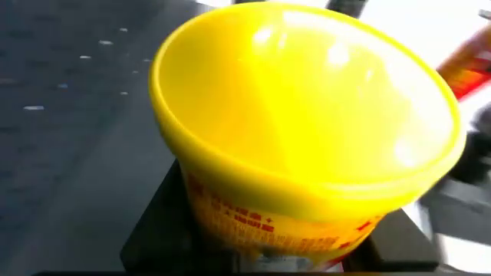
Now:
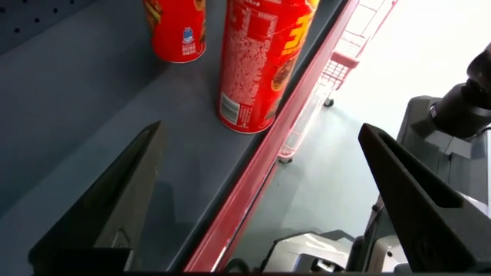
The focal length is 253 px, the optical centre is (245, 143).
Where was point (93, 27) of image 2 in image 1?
[86, 208]
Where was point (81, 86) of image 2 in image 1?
out of view
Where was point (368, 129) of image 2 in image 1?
on the gripper
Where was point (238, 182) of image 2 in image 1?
out of view
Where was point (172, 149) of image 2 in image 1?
out of view
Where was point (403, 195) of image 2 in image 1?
on the gripper
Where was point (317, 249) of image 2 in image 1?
out of view
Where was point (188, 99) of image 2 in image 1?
out of view
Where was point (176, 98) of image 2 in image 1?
out of view
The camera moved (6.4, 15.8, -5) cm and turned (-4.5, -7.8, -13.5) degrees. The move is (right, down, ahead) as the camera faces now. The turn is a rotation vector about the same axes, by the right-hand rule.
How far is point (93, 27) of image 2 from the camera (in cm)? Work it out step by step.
In image 1: (86, 208)
Lens distortion: small
Corrected for the turn = (86, 208) rotated by (4.5, 7.8, 13.5) degrees = (124, 152)
Shift in y = 152 − 27 = 125 px
Pixels from centre = 152 − 143 = 9 px
Depth = (focal length × move down − pixels from centre × move ahead) / shift = (253 × 15.8 − 9 × (-5)) / 125 = (3997.4 − (-45)) / 125 = 4042.4 / 125 = 32.3 cm
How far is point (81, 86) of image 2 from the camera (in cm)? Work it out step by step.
In image 1: out of view, so can't triangulate
Estimated depth ≈ 27.0 cm
